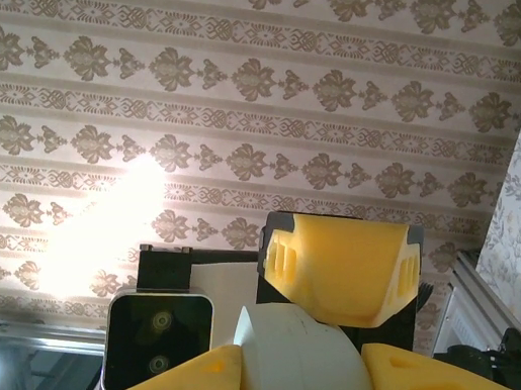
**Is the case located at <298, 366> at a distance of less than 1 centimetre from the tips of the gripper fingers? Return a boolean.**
False

